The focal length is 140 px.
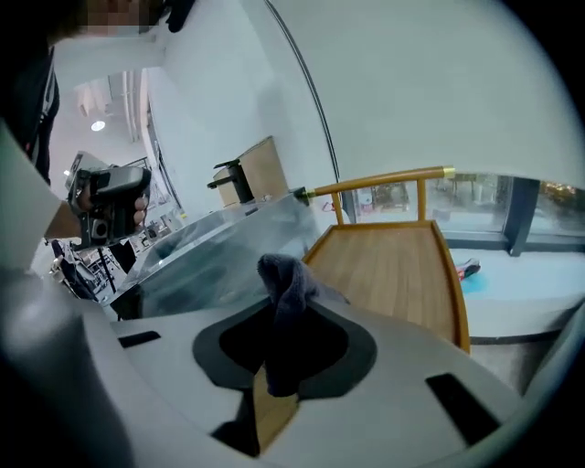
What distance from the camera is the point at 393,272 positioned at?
20.4 cm

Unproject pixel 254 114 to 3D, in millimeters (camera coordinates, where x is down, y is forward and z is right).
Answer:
(-447, 437, -142)

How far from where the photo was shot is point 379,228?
335mm

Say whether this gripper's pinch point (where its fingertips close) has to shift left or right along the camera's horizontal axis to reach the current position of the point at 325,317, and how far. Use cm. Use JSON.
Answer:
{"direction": "right", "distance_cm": 2.7}

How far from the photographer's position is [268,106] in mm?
382

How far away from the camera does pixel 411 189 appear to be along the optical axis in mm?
714

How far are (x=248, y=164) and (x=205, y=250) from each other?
472 millimetres

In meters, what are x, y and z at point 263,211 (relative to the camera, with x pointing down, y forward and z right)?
(-0.039, 0.304, -0.061)

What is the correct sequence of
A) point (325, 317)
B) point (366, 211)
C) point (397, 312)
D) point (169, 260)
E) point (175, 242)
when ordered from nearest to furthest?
1. point (325, 317)
2. point (397, 312)
3. point (169, 260)
4. point (175, 242)
5. point (366, 211)

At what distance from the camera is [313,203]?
1.552 feet

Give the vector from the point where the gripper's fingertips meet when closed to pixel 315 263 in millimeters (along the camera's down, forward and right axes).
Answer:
(28, 202, 65)

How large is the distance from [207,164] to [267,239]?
0.861 metres

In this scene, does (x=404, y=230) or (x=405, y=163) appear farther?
(x=405, y=163)

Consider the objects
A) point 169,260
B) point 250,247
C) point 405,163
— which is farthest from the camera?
point 405,163

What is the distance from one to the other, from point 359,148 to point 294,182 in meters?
0.306

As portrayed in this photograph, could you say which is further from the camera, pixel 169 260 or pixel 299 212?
pixel 299 212

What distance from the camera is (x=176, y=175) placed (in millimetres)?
1439

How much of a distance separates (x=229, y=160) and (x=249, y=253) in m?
0.609

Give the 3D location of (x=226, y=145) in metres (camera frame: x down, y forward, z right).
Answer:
(-0.439, 0.623, -0.341)

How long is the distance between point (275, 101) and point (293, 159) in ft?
0.691

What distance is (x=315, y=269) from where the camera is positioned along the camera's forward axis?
29.2 centimetres

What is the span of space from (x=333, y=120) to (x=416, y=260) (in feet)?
1.913

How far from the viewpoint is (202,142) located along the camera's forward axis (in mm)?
742

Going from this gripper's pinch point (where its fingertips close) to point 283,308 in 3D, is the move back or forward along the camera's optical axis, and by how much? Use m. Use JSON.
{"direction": "back", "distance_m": 0.022}

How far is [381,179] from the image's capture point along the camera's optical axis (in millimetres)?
291

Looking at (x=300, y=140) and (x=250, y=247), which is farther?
(x=300, y=140)

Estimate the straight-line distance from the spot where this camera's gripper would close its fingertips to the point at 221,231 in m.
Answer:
0.180
